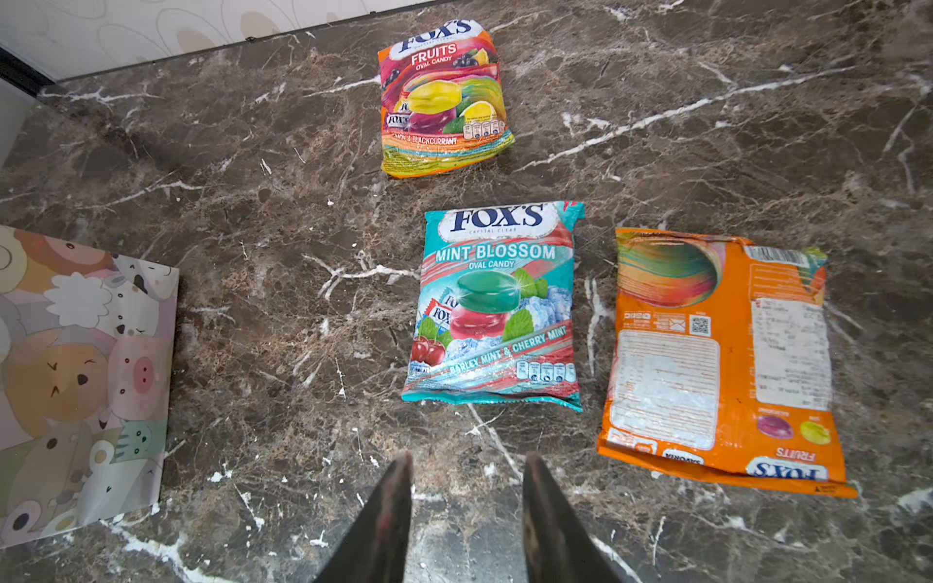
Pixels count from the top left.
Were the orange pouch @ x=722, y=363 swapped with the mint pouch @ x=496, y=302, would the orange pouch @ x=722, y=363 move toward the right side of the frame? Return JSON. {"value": "no"}
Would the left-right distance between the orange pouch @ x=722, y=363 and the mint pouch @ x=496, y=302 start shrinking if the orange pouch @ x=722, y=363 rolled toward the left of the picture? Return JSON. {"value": "yes"}
